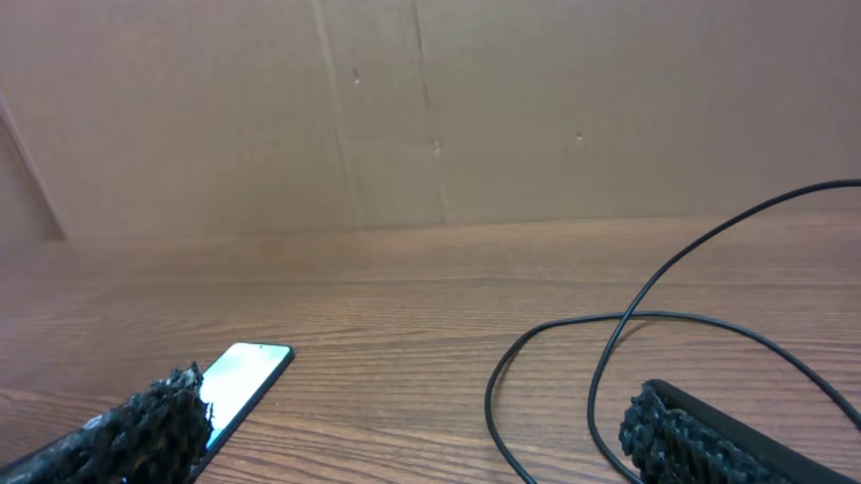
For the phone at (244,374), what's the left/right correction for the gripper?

6.6 inches to the left.

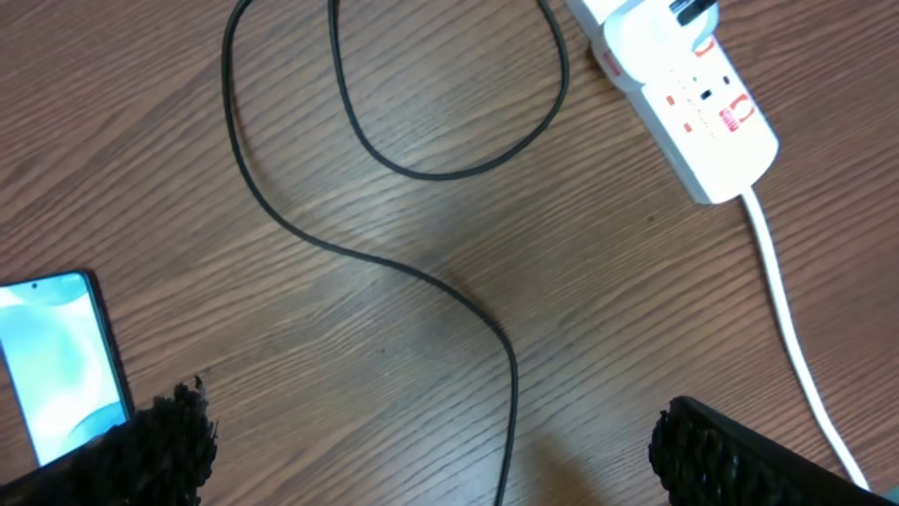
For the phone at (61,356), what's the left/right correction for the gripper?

11.1 inches to the left.

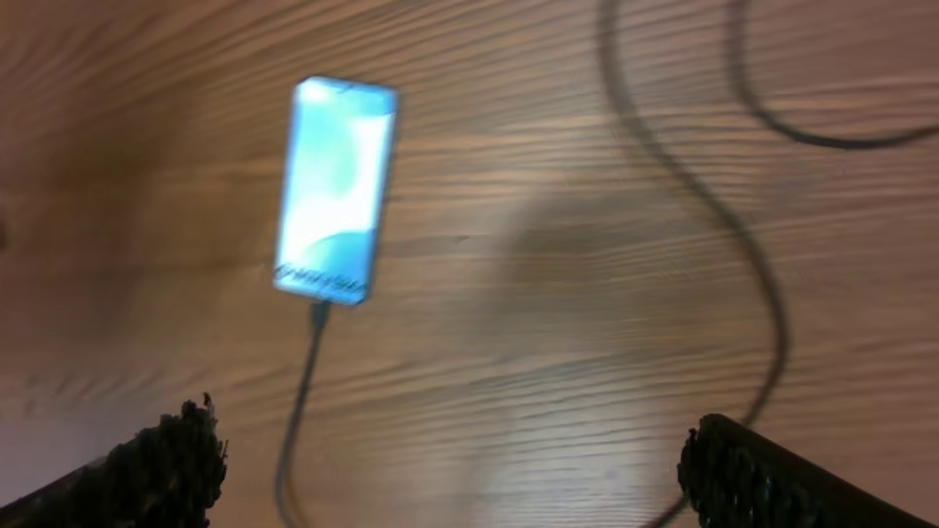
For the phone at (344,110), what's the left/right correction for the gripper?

3.5 inches to the left.

